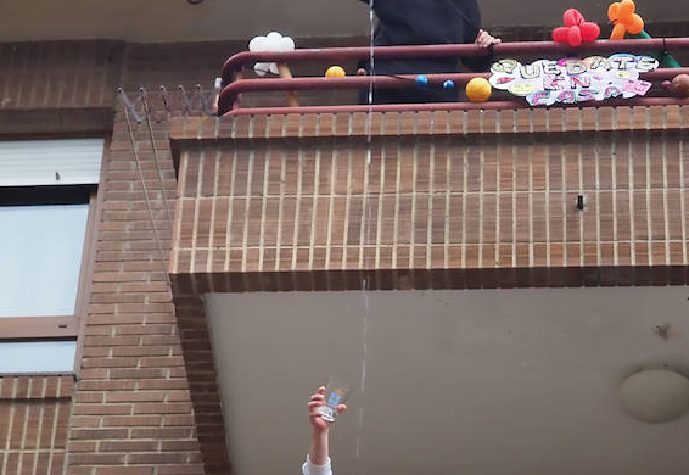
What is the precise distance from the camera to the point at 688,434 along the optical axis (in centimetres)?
1057

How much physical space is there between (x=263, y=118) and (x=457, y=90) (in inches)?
39.0

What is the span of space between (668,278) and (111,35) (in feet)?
15.2

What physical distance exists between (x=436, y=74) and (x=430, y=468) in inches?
76.6

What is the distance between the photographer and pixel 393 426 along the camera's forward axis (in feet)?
34.4

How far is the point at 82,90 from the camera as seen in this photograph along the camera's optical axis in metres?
12.8

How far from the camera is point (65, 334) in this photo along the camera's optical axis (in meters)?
11.9

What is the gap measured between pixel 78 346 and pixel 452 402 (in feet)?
7.92

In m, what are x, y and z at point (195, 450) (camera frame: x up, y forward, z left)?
(-1.11, 11.25, 0.78)

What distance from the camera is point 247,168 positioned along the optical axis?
1002 cm

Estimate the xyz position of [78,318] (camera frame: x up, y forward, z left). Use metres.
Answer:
(-0.45, 11.95, 1.47)

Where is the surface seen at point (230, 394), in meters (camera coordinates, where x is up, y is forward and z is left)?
(-0.76, 10.44, 0.55)

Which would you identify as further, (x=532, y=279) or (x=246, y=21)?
(x=246, y=21)

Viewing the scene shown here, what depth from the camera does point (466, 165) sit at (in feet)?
32.6

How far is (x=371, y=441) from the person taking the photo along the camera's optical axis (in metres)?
10.6

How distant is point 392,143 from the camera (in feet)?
32.8

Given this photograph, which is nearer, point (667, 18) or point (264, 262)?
point (264, 262)

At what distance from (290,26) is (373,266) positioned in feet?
11.7

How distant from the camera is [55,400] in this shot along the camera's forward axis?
11.5 m

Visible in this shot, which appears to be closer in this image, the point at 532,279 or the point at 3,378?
the point at 532,279

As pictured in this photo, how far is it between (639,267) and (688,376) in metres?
0.88
